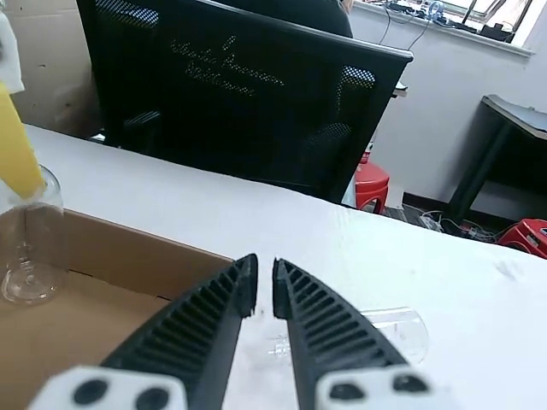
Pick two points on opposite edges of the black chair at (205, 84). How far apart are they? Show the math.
True size: about 42.1 cm
Opposite edges: (91, 55), (374, 128)
Size in pixels = sqrt((374 - 91)^2 + (128 - 55)^2) = 292 px
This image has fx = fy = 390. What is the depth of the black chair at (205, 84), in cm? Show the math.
Distance = focal length * true size / size in pixels = 390 * 42.1 / 292 = 56.2 cm
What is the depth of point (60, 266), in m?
0.257
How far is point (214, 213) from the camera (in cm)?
40.7
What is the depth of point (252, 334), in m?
0.278
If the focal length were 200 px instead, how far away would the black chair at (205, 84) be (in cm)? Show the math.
Distance = focal length * true size / size in pixels = 200 * 42.1 / 292 = 28.8 cm
